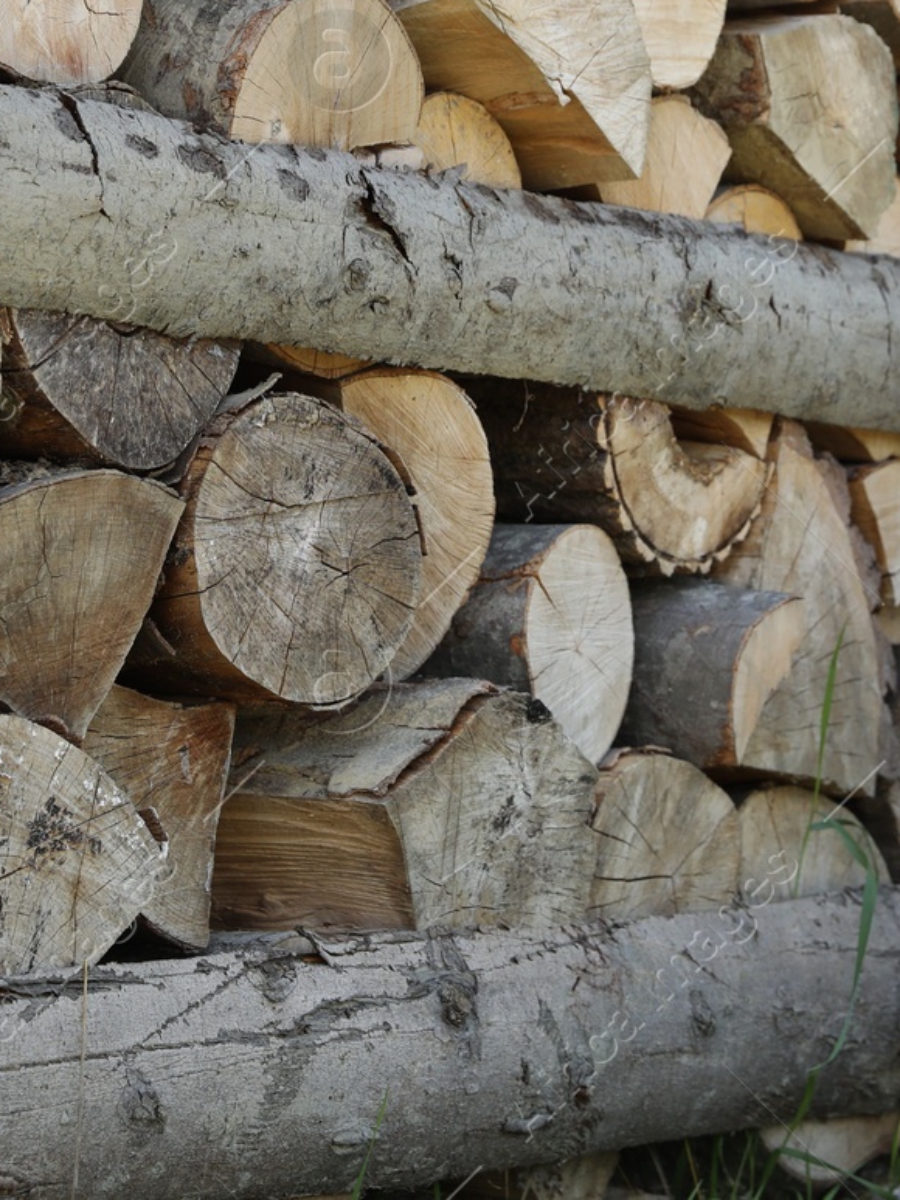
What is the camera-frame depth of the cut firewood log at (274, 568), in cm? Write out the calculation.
Edges: (272, 391), (272, 701)
Physical size across the line of sight ≈ 27.7 cm
Apparent size = 701 - 391 = 310 px
Focal length ≈ 2170 px
Depth = focal length × physical size / apparent size = 2170 × 27.7 / 310 = 193.9 cm
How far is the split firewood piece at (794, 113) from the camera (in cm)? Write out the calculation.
Edges: (808, 14), (808, 237)
Physical size across the line of sight ≈ 26.2 cm
Apparent size = 237 - 14 = 223 px
Depth = focal length × physical size / apparent size = 2170 × 26.2 / 223 = 255.0 cm
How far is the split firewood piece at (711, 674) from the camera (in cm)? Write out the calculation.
Edges: (703, 578), (703, 769)
Physical size across the line of sight ≈ 20.5 cm
Apparent size = 769 - 578 = 191 px
Depth = focal length × physical size / apparent size = 2170 × 20.5 / 191 = 232.9 cm
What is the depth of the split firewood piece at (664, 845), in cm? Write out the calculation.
Edges: (664, 752), (664, 915)
Physical size across the line of sight ≈ 17.1 cm
Apparent size = 915 - 752 = 163 px
Depth = focal length × physical size / apparent size = 2170 × 17.1 / 163 = 227.7 cm
